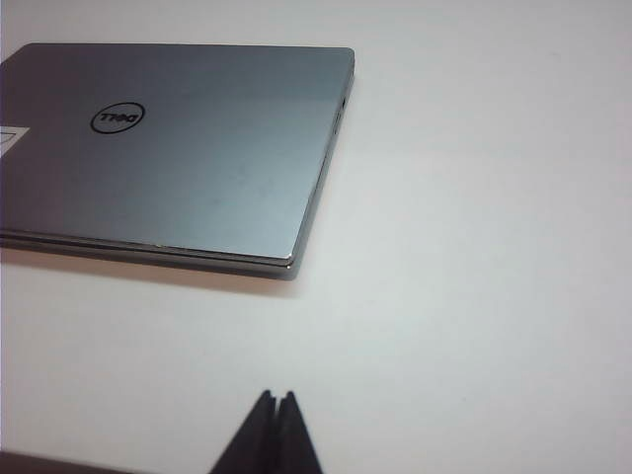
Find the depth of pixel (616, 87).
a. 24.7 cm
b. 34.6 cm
b. 34.6 cm

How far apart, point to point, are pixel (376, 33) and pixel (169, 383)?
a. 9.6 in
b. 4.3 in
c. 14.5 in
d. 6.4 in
c. 14.5 in

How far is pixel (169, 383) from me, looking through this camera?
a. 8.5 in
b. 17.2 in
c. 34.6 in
a. 8.5 in

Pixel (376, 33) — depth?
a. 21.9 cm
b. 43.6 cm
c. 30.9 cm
b. 43.6 cm

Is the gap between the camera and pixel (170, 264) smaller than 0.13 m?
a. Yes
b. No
b. No

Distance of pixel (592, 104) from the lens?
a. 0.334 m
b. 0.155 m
a. 0.334 m

